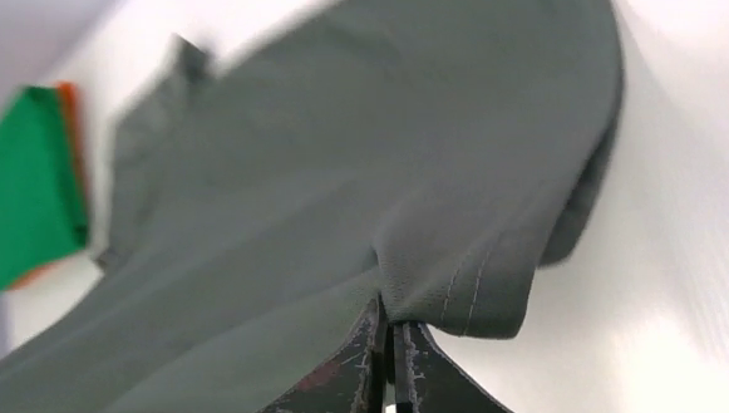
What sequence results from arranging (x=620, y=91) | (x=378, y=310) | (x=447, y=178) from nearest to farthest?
(x=378, y=310), (x=620, y=91), (x=447, y=178)

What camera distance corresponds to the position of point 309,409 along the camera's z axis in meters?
0.076

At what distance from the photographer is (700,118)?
284 millimetres

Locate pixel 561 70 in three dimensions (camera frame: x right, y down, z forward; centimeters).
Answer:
(12.3, -8.4, 33.3)

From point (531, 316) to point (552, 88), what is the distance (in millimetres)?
143

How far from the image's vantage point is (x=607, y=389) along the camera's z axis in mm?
295

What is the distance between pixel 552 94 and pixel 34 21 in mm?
677

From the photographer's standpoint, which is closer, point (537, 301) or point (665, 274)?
point (665, 274)

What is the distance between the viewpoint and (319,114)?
17.53 inches

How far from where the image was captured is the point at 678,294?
0.279 meters

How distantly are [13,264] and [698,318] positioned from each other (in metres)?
0.760

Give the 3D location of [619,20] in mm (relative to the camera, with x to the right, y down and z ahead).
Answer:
(153, -112, 319)

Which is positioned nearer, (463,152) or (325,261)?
(463,152)

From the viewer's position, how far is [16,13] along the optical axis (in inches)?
27.81

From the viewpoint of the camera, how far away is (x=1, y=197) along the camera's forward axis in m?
0.727

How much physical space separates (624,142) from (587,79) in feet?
0.146

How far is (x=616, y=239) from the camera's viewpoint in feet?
0.994
